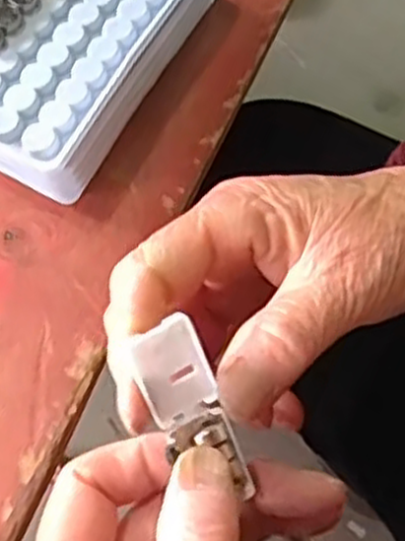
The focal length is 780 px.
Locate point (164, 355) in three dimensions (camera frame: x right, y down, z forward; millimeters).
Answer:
(-10, 23, 216)

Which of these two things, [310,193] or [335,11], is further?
[335,11]

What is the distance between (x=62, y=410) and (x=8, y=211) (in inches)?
3.25

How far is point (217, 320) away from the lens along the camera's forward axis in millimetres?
279

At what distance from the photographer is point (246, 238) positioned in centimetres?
24.1

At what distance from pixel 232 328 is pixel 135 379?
7.7 cm

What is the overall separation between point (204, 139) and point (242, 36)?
5.8cm

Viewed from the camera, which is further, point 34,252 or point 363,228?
point 34,252

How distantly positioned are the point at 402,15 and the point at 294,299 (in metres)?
0.96

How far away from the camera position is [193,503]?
20.4 cm

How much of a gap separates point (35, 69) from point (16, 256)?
73mm

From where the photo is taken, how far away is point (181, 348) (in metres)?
0.22

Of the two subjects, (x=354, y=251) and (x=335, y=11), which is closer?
(x=354, y=251)

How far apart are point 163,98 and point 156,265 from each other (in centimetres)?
12.2

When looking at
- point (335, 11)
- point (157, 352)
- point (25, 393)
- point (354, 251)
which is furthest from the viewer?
point (335, 11)

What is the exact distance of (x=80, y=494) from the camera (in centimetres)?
22.4

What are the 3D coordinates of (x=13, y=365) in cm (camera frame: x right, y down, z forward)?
(-6.8, 3.4, 28.7)

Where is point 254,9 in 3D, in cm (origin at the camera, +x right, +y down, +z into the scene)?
(2.4, -12.1, 35.2)

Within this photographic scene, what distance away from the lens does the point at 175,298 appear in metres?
0.24

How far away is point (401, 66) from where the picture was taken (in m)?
1.08

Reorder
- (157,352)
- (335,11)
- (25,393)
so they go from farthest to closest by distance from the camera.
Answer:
(335,11), (25,393), (157,352)

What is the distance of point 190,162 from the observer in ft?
1.04

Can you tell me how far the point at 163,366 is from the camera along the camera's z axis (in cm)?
21.6
